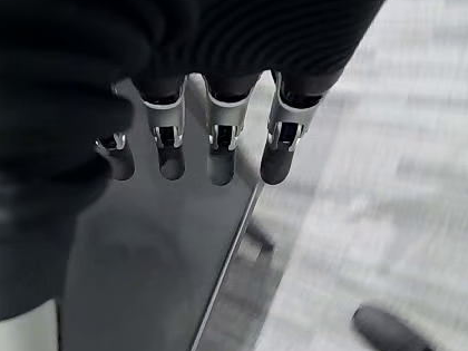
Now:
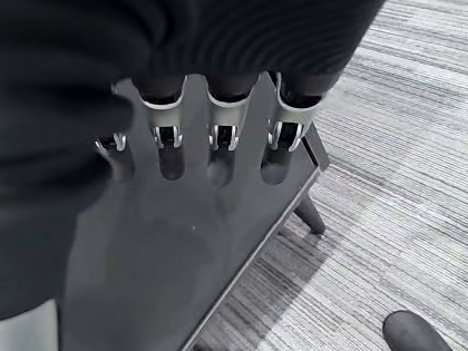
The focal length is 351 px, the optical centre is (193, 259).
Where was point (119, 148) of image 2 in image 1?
on the gripper
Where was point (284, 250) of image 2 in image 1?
[243, 274]
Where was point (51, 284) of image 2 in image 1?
on the gripper
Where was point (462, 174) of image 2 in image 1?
[376, 169]
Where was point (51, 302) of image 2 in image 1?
on the gripper
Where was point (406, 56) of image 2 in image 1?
hidden
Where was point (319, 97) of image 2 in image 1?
on the gripper
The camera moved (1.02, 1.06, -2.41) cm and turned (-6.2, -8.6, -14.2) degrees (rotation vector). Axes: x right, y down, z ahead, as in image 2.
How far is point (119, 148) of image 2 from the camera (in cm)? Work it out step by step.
Match in image 1: it moves with the camera, so can't triangulate
Depth: about 16.2 cm
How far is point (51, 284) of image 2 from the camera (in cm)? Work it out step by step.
Match in image 1: it moves with the camera, so can't triangulate
Depth: about 6.5 cm
